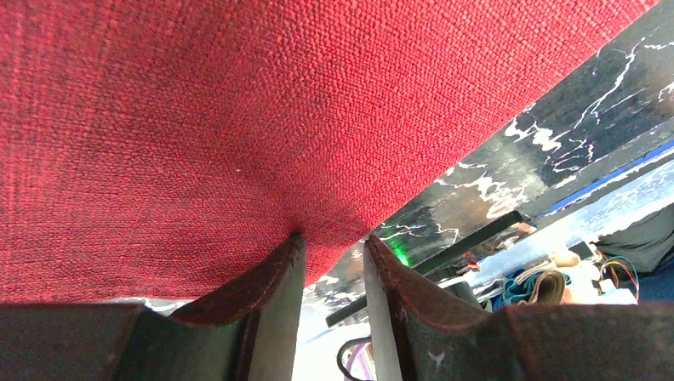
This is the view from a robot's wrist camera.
> Tell me which of point (522, 181) and point (198, 156) is more distant from the lens.
Point (522, 181) is the more distant one.
> need distance point (561, 35) to point (552, 146)
Approximately 8.7cm.
> From the camera's point of view, is point (561, 35) or point (551, 185) farther away?
That's point (551, 185).
> Straight-line distance, point (162, 108) to point (198, 156)?
~1.7cm
> Let me know the depth of point (162, 108).
I'd say 7.4cm.
> I'd like to know which is nearer the camera: point (552, 146) or point (225, 169).
It looks like point (225, 169) is nearer.
> What's the distance between point (225, 169) and point (551, 185)?
It's about 21.0cm.
